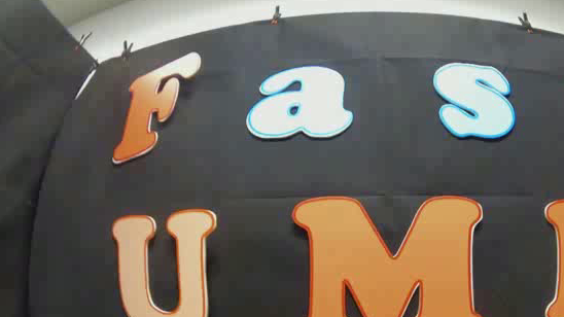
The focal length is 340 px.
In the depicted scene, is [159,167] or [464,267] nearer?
[464,267]

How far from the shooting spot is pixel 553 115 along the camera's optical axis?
0.69 m

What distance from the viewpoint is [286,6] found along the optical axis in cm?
100.4

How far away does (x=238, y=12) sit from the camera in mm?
1047

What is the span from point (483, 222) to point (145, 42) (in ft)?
4.13

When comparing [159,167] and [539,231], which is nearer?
[539,231]

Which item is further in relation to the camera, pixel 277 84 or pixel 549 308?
pixel 277 84

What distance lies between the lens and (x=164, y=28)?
3.627ft

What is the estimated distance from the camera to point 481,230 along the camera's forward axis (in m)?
0.60

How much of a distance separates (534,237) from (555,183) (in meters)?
0.18

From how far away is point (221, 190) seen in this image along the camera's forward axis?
766 millimetres

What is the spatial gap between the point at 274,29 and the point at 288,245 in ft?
2.33

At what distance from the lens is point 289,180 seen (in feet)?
2.45

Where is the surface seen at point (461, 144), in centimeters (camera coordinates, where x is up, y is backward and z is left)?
(5.6, -70.2, -41.7)

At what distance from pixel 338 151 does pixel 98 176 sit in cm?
67.3

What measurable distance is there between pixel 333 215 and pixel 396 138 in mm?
257

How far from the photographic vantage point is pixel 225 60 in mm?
921

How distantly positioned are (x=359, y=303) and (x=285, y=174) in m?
0.36

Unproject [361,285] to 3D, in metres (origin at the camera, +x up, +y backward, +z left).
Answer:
(-0.296, -0.616, -0.160)

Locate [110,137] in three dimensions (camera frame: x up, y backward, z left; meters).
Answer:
(0.104, -0.906, 0.518)

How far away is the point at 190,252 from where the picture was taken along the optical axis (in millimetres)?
719
